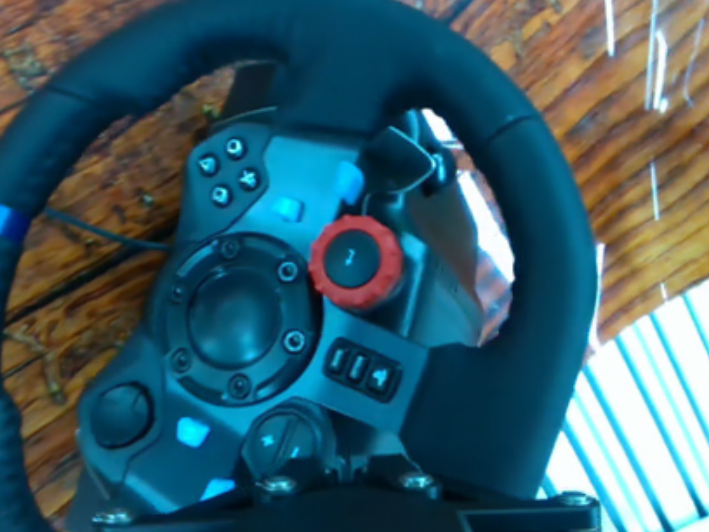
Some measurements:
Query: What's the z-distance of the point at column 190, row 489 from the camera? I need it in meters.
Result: 0.302 meters
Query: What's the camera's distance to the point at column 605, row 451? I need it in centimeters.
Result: 63.8 centimeters
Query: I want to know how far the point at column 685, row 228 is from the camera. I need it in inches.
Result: 23.6 inches
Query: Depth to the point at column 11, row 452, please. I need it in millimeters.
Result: 320 millimeters
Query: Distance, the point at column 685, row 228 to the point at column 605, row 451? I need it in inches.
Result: 7.4 inches
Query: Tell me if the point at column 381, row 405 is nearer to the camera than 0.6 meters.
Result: yes
